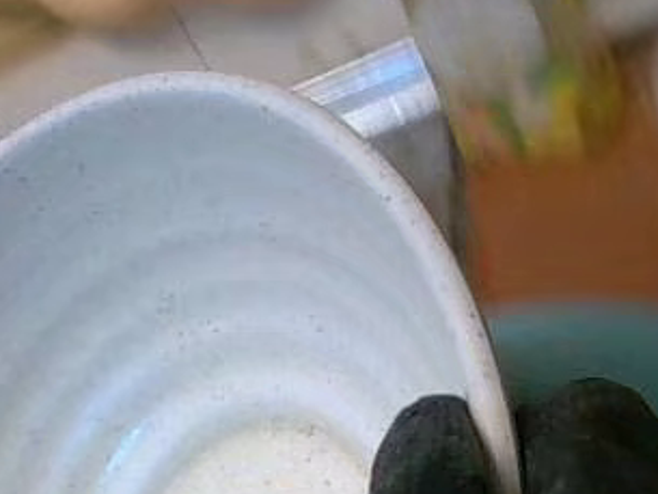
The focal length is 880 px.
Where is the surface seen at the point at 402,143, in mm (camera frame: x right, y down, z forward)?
(41, -56, 482)

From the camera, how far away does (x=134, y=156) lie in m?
0.157

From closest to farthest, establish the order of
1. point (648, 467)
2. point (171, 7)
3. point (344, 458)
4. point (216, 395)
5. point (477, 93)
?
point (648, 467), point (344, 458), point (216, 395), point (477, 93), point (171, 7)

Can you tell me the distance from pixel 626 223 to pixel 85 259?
9.12 inches

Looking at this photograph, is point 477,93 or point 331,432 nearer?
point 331,432

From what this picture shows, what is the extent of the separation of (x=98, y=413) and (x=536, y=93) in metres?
0.262

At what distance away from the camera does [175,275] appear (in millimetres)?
169

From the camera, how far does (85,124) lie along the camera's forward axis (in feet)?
0.507

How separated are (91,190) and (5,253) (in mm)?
24

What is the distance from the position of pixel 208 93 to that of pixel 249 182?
0.019 m

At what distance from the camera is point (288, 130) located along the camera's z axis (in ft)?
0.397

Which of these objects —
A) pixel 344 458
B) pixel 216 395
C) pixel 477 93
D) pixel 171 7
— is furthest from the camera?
pixel 171 7

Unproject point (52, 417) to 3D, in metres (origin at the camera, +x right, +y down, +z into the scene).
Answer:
(-0.056, 0.035, 0.183)

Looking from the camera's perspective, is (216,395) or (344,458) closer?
(344,458)

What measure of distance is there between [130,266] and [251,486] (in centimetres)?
4.8

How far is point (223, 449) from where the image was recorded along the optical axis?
168 mm

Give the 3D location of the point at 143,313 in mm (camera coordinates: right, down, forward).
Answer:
(-36, 13, 175)

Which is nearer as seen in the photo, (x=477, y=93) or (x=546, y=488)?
(x=546, y=488)

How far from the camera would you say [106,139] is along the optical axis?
156 millimetres

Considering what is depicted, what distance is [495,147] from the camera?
1.339 ft

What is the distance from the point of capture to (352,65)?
52.7cm

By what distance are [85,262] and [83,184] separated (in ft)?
0.057

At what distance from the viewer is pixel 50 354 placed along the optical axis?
181 mm
